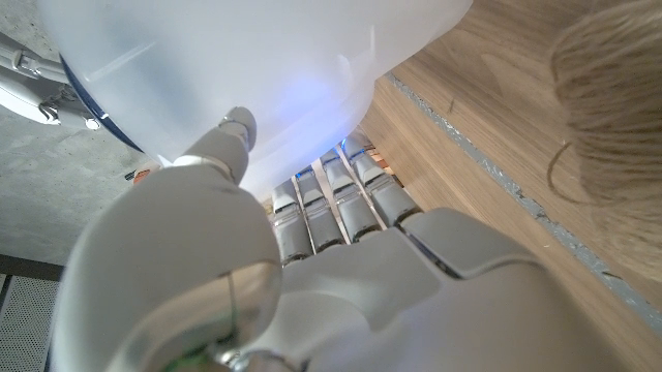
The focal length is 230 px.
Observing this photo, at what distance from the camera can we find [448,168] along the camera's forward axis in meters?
0.340

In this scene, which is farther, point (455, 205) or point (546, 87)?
point (455, 205)

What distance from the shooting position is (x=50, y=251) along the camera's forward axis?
1.117 metres

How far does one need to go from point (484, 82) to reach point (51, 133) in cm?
123.1

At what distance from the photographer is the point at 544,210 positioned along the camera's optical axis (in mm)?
218

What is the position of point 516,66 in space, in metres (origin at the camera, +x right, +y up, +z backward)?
(0.148, 0.089, -0.180)

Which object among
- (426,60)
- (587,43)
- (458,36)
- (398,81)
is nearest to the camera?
(587,43)

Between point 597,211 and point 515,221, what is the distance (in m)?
0.173

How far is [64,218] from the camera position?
3.367 ft

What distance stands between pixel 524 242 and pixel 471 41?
209 mm

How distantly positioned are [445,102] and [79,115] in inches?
18.73

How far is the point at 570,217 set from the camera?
197 mm

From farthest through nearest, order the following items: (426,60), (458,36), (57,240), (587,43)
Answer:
(57,240), (426,60), (458,36), (587,43)

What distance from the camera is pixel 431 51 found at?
0.849ft

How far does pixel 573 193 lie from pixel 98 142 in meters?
1.253

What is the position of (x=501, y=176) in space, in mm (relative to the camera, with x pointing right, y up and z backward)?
(189, 15, -249)

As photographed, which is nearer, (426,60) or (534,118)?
(534,118)

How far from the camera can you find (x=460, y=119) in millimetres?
267

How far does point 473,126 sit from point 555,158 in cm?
8.8

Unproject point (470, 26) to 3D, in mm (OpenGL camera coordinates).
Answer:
(125, 131, -200)

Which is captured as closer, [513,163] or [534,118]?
[534,118]

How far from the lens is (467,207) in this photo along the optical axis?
1.119ft

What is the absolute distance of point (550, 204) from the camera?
0.209 metres
